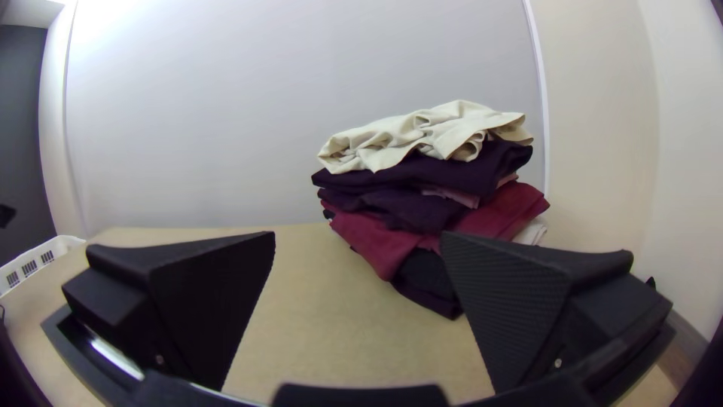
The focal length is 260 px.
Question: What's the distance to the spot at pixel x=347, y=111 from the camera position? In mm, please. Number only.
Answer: 592

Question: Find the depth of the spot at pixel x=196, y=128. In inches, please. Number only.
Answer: 23.6

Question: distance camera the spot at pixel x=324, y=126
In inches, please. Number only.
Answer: 23.6

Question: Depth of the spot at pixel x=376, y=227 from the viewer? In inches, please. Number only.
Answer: 13.3

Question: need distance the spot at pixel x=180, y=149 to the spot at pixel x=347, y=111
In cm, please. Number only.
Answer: 49.6

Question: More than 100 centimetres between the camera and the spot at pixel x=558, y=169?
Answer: Nope

